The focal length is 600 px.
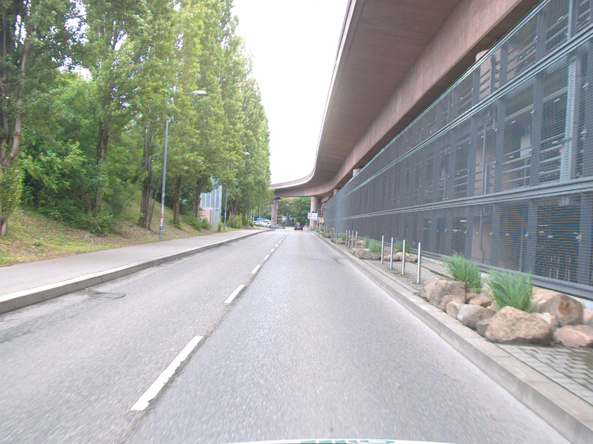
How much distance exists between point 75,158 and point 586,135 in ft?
70.7

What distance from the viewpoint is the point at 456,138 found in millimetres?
20162

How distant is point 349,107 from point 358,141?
17.3m

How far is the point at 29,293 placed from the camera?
34.4 ft

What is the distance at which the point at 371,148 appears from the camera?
52.7 metres

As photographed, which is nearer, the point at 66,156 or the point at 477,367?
the point at 477,367

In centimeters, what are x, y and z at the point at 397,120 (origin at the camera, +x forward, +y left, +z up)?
(3810, -649, 618)

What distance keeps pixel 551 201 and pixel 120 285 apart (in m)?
9.47

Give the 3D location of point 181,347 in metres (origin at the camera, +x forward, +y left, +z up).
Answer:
(7.32, 1.39, -1.45)

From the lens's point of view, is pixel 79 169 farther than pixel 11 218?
Yes

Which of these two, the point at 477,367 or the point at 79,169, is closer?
the point at 477,367

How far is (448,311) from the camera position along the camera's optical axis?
29.9ft

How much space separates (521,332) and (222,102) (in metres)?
54.9

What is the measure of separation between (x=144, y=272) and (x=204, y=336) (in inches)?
375

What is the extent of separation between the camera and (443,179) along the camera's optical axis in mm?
21523

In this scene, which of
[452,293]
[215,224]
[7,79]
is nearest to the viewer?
[452,293]

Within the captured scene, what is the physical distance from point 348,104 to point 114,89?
2243 cm

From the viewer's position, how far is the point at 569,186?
11.1m

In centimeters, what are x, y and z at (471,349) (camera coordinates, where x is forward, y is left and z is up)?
(697, -206, -143)

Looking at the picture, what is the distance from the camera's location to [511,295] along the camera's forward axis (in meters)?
7.68

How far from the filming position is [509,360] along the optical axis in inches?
237

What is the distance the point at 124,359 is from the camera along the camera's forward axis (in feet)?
21.8

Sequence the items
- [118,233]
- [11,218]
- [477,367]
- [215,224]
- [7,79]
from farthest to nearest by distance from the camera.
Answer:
1. [215,224]
2. [118,233]
3. [11,218]
4. [7,79]
5. [477,367]
